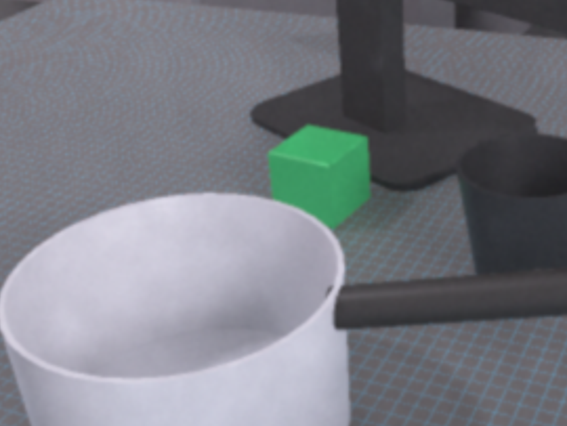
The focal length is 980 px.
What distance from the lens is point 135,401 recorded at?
0.428m

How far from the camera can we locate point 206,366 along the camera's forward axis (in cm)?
57.7

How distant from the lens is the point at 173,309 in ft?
1.970

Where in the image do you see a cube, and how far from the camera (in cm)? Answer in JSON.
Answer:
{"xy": [322, 173], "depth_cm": 69.0}

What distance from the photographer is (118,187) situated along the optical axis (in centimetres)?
79.8

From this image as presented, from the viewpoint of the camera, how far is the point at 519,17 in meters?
0.687

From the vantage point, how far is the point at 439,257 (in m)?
0.664

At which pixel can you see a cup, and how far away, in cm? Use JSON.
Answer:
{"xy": [528, 221], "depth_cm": 55.9}

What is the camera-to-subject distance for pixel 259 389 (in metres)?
0.439
